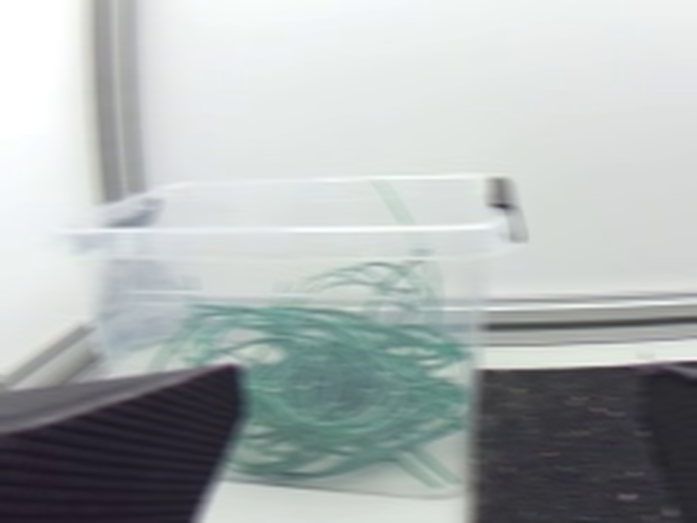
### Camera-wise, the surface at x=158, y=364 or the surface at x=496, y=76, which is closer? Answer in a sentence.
In the comparison between the surface at x=158, y=364 and the surface at x=496, y=76, the closer to the camera is the surface at x=158, y=364.

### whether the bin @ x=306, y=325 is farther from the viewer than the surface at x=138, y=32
Nope

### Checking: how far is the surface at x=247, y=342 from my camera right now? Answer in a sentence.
Measured from the camera, the surface at x=247, y=342 is 36.0 cm away.

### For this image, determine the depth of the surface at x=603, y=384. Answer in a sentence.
In this image, the depth of the surface at x=603, y=384 is roughly 46.7 cm.

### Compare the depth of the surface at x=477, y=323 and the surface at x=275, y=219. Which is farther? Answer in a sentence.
For the surface at x=477, y=323 versus the surface at x=275, y=219, the deeper object is the surface at x=275, y=219.

